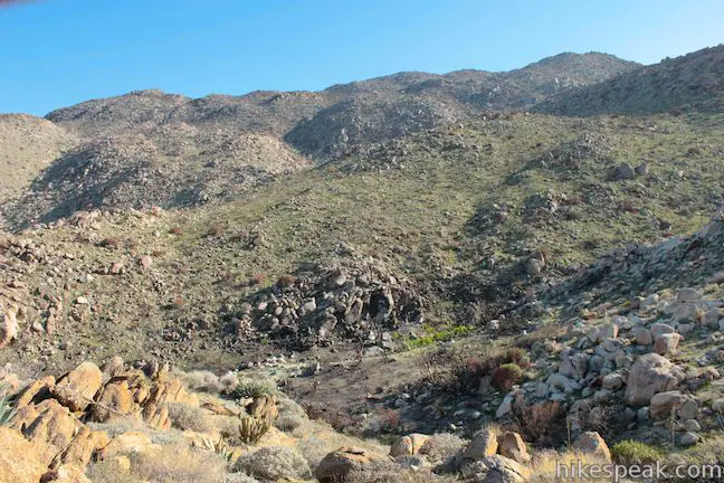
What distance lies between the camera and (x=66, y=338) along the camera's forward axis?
47.3ft

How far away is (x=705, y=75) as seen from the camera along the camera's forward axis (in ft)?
129

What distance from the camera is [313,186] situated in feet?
88.1

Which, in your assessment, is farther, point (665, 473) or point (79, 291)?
point (79, 291)

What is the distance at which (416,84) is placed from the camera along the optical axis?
260ft

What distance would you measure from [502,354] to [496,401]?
1472 millimetres

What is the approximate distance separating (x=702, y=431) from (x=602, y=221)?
16548 millimetres

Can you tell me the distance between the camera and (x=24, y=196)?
41.0 meters

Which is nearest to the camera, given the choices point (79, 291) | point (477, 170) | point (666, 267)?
point (666, 267)

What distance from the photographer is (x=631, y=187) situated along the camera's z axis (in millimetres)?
23609

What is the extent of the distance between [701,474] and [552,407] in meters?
3.07

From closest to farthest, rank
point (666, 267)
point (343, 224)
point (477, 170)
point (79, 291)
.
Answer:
point (666, 267) < point (79, 291) < point (343, 224) < point (477, 170)

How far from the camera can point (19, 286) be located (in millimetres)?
15047

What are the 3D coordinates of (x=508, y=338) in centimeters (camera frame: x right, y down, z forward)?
(379, 249, 1321)

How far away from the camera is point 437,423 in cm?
991

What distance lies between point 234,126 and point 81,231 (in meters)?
45.4

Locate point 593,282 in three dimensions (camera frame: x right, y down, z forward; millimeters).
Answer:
(6824, 1200, 15086)

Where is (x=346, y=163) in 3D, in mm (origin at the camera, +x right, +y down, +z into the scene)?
(-909, -4680, 30891)

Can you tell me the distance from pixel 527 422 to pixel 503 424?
711 mm

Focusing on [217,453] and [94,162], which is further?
[94,162]

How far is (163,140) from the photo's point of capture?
5203 centimetres

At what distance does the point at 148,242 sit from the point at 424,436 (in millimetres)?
15122

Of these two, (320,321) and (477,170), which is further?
(477,170)
